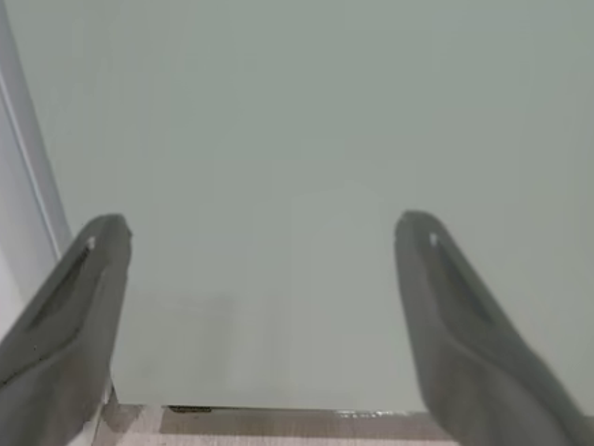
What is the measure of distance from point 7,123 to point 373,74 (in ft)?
0.555

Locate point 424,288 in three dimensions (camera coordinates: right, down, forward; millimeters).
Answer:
(18, 9, 96)

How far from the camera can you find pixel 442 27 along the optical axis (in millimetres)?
268

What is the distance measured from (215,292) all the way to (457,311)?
1.007 feet

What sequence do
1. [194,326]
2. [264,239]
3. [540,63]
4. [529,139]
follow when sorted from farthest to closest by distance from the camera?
[194,326] > [264,239] > [529,139] > [540,63]

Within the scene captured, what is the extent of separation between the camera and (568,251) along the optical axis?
36.6cm

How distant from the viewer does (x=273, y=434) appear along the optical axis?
0.570 m

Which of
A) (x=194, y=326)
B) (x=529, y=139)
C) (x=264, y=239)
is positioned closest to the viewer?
(x=529, y=139)

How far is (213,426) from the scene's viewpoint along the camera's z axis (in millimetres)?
572

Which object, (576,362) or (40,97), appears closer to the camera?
(40,97)

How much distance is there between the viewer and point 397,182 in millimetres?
327

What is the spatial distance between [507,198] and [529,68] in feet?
0.248

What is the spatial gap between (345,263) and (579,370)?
19.0 centimetres

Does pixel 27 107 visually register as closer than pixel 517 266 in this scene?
Yes

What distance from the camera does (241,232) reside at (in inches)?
13.86

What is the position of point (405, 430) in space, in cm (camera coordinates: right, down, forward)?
(9.1, 17.4, 57.9)

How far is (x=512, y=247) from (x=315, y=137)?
0.130 metres

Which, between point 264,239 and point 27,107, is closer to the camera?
point 27,107

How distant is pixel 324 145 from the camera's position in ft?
1.018

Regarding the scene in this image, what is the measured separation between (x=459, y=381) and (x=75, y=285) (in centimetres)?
5.2

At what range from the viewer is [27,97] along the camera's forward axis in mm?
296

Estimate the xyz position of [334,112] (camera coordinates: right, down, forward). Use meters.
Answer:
(0.017, -0.049, 0.297)

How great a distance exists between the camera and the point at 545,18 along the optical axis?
0.872ft
